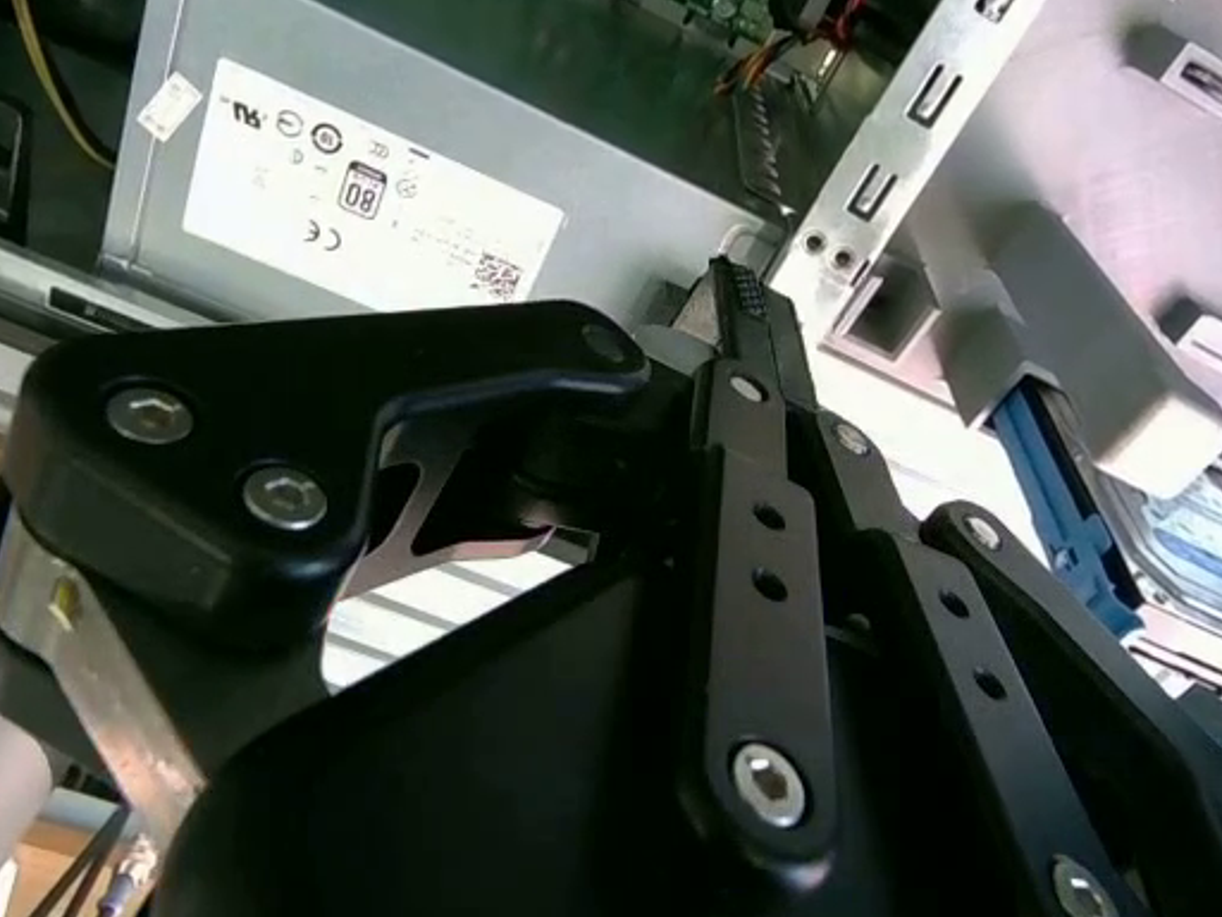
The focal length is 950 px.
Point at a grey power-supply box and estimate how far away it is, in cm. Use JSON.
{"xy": [392, 111], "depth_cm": 19.9}
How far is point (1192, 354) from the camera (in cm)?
37.9
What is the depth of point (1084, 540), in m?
0.293
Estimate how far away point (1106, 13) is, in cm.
32.3
